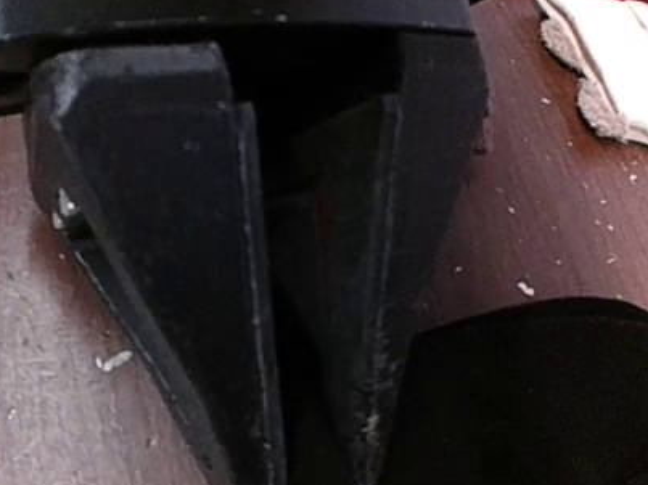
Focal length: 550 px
Is the distance from the camera to the surface at [589, 36] greater than the distance to the surface at [237, 240]? Reply YES or NO.
YES
How much distance separates the camera from the surface at [262, 251]?
The camera is separated from the surface at [262, 251] by 6 cm.
Please tell me whether the surface at [391, 159] or the surface at [560, 121] is farther from the camera.
Looking at the surface at [391, 159] and the surface at [560, 121], the one further back is the surface at [560, 121].
